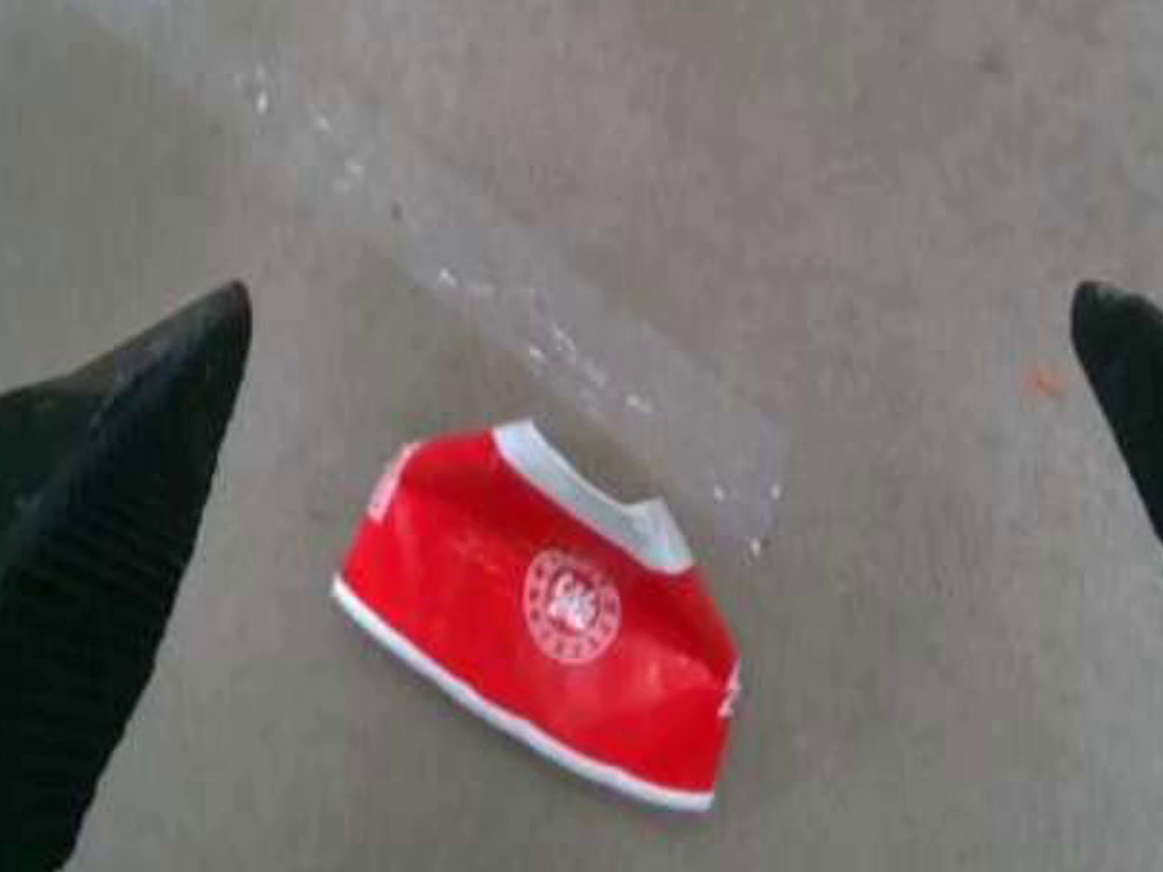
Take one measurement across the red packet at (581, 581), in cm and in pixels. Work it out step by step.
Actual span ≈ 10.4 cm
Endpoints: (494, 724), (628, 505)
Span in the image = √((628 − 494)² + (724 − 505)²) = 257 px
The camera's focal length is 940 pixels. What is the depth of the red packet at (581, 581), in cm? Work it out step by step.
Distance = focal length × actual span / span in the image = 940 × 10.4 / 257 = 38.0 cm
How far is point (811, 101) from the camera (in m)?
0.523
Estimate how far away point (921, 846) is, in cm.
40.8
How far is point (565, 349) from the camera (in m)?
0.466
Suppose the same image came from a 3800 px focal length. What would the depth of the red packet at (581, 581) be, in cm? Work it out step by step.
Distance = focal length × actual span / span in the image = 3800 × 10.4 / 257 = 153.8 cm
